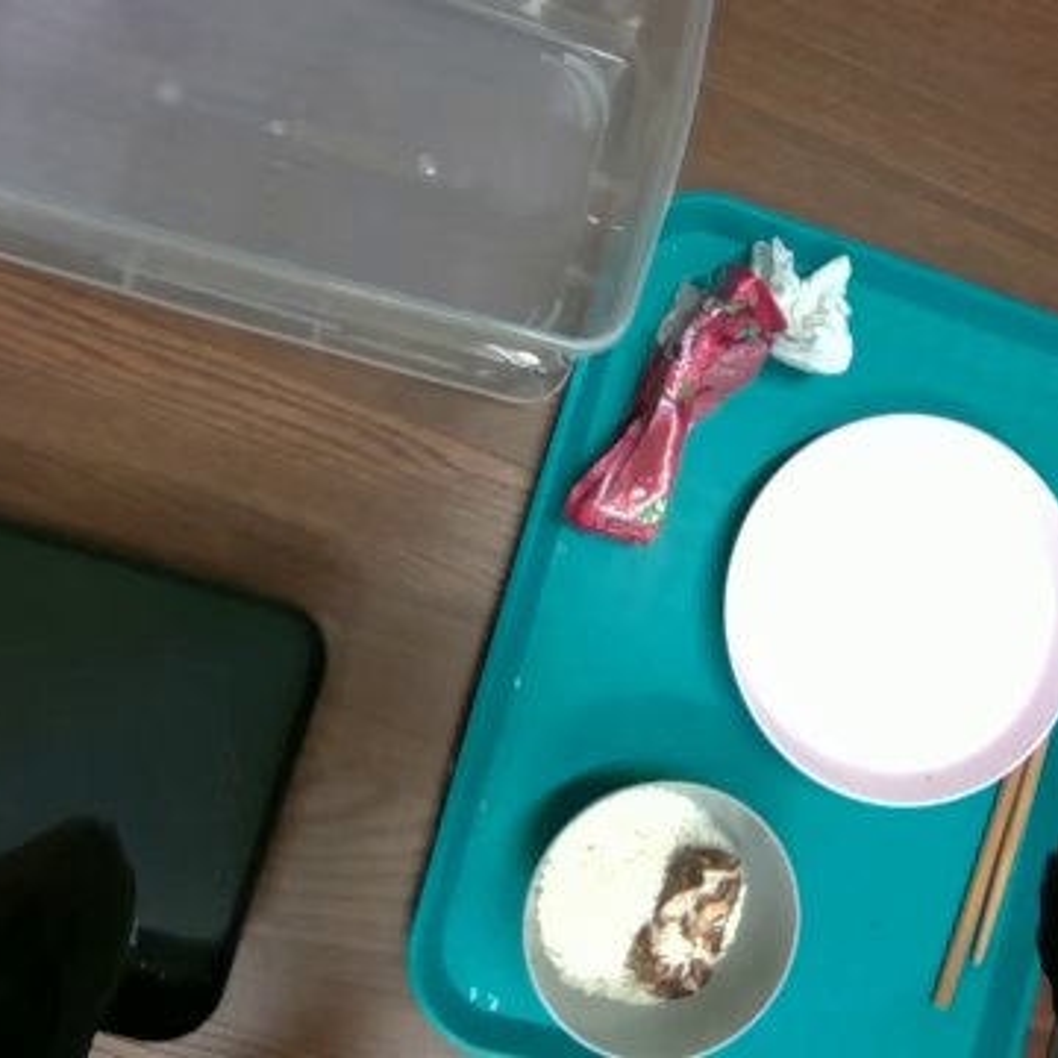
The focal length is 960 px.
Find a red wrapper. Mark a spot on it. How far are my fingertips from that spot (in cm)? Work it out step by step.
Where the fingertips would meet: at (579, 871), depth ≈ 9.5 cm
Red wrapper: at (709, 362), depth ≈ 42.3 cm
Ahead = object depth - fingertip depth = 42.3 - 9.5 = 32.8 cm
Right of the fingertips ≈ 5.4 cm
Down from the fingertips ≈ -10.9 cm
Total distance = sqrt(ahead^2 + right^2 + down^2) = sqrt(32.8^2 + 5.4^2 + (-10.9)^2) = 35.0 cm
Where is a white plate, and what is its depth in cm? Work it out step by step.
Location: (903, 589)
Edges: (906, 415), (906, 803)
Apparent size = 803 - 415 = 388 px
True size ≈ 18.7 cm
Distance from the camera = focal length * true size / apparent size = 960 * 18.7 / 388 = 46.3 cm
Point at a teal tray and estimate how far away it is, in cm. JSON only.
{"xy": [609, 706], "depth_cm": 45.2}
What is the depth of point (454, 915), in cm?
43.8
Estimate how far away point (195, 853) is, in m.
0.420
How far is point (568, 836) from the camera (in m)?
0.428
